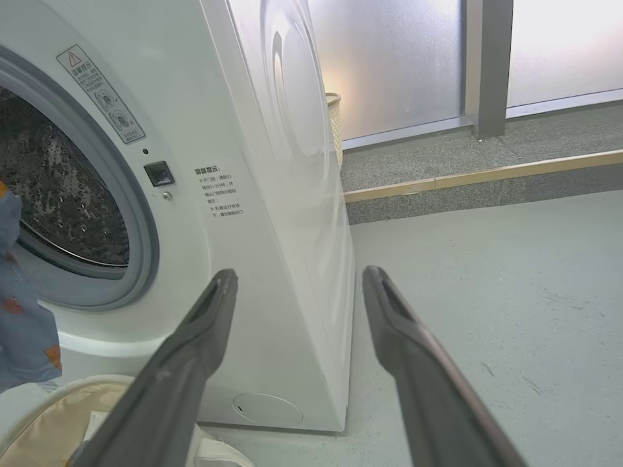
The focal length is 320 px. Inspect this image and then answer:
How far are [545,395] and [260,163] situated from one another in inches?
22.62

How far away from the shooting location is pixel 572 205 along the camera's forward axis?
0.885 metres

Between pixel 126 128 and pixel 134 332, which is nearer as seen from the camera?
pixel 126 128

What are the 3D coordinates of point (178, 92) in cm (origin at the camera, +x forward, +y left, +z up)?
(22.5, 9.6, 10.2)

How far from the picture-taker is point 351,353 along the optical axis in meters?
0.634

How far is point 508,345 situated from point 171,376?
67.9cm

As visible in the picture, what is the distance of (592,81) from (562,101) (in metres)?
0.106

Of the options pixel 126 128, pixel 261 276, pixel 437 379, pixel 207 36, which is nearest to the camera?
pixel 437 379

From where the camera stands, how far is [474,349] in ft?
1.969

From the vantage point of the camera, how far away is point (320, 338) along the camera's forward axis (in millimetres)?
399

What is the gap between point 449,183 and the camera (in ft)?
3.097

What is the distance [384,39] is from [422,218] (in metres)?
0.613

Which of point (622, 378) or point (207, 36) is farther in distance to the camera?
point (622, 378)

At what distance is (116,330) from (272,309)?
272 millimetres

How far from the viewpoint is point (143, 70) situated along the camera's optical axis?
0.717 feet

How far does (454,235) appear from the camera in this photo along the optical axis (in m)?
0.895

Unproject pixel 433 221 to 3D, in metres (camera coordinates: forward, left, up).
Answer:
(0.971, -0.360, 0.036)

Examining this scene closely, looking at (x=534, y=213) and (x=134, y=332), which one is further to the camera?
(x=534, y=213)

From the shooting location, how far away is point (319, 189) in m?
0.476

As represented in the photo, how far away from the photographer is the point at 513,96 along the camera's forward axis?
1100 millimetres

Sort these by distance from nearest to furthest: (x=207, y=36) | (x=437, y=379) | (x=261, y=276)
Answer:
1. (x=437, y=379)
2. (x=207, y=36)
3. (x=261, y=276)

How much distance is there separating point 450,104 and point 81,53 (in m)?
1.198

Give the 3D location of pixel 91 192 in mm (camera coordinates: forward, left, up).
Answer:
(427, 308, 57)
